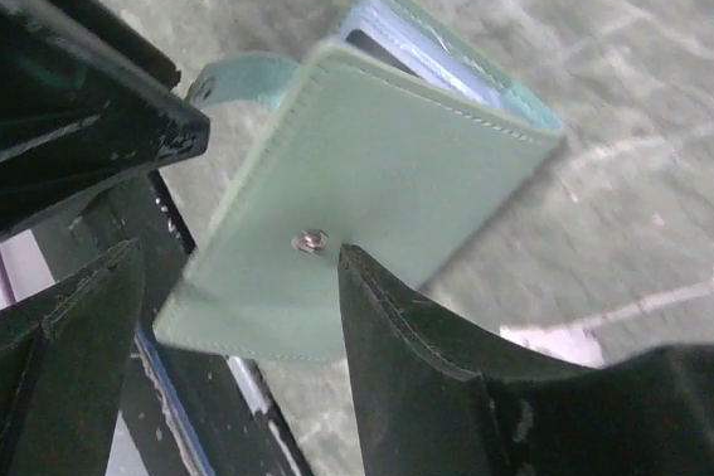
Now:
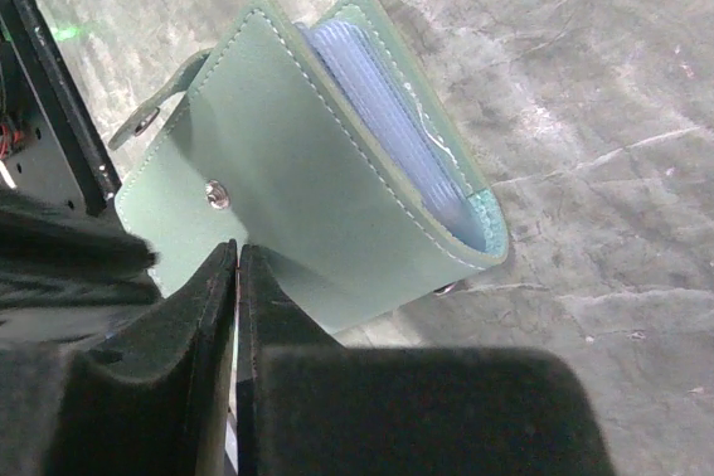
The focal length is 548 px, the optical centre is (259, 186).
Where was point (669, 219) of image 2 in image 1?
[628, 86]
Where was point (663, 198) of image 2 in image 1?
[623, 72]
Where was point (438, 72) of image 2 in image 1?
[447, 0]
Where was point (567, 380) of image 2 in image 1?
on the gripper
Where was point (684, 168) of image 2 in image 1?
[637, 45]
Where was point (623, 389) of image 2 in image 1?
[603, 234]
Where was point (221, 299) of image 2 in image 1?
on the gripper
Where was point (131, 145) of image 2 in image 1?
hidden
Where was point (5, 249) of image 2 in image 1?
moved
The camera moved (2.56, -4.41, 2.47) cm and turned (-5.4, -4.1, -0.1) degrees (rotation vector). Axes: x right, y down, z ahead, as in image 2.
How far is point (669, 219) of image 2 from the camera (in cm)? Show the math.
Match in image 1: (628, 86)
Lens distortion: small
Without the rotation = (628, 86) rotated by (5.4, 4.1, 0.1) degrees = (698, 25)
Disparity in y = 25 - 219 = -194 px
Pixels from centre = 25 - 186 = -161 px
Depth = (focal length * move down - pixels from centre * move ahead) / disparity = (548 * (-4.41) - (-161) * 2.47) / (-194) = (-2416.68 - (-397.67)) / (-194) = -2019.01 / (-194) = 10.4 cm
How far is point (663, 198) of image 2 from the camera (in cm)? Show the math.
Match in image 1: (623, 72)
Lens distortion: small
Without the rotation = (623, 72) rotated by (5.4, 4.1, 0.1) degrees = (693, 10)
Disparity in y = 10 - 198 = -188 px
Pixels from centre = 10 - 186 = -176 px
Depth = (focal length * move down - pixels from centre * move ahead) / disparity = (548 * (-4.41) - (-176) * 2.47) / (-188) = (-2416.68 - (-434.72)) / (-188) = -1981.96 / (-188) = 10.5 cm
